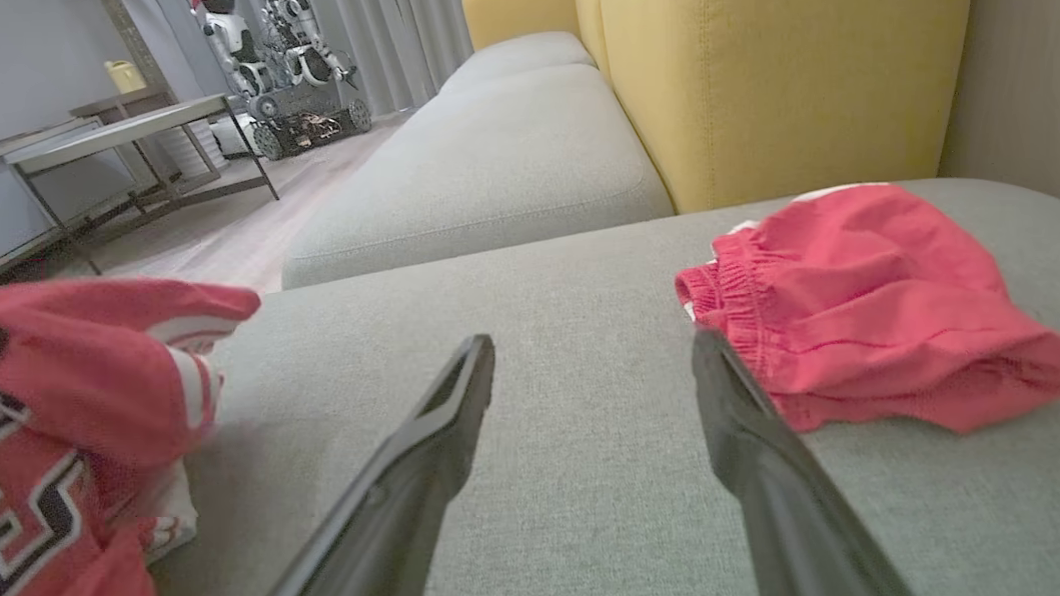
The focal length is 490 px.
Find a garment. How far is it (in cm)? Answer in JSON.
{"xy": [850, 292], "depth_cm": 23.5}
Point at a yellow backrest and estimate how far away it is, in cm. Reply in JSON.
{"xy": [774, 17], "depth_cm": 48.9}
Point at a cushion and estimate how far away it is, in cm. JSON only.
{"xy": [511, 167], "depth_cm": 72.4}
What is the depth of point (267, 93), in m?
3.058
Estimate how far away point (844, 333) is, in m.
0.217
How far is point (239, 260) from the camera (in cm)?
167.6
